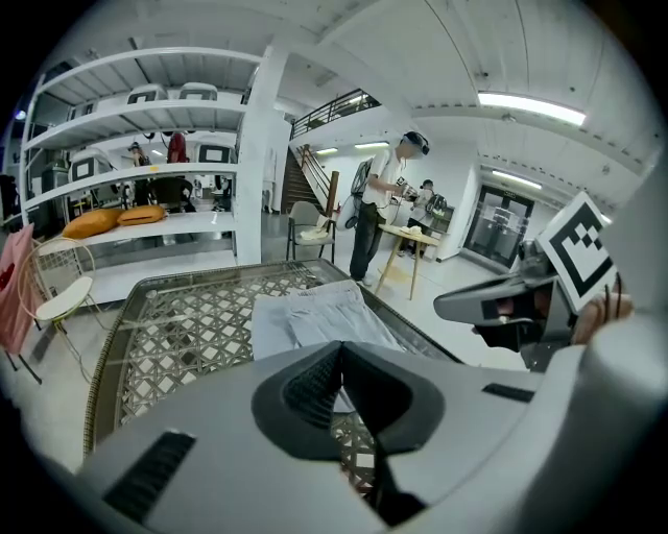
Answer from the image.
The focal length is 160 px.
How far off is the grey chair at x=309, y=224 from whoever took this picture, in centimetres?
170.2 cm
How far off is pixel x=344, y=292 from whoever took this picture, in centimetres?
38.2 cm
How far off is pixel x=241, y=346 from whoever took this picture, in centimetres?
23.4 cm
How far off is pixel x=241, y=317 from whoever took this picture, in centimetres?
29.2 cm
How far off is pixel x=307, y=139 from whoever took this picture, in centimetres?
438.4 cm
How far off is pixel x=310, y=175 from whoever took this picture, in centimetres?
459.1 cm
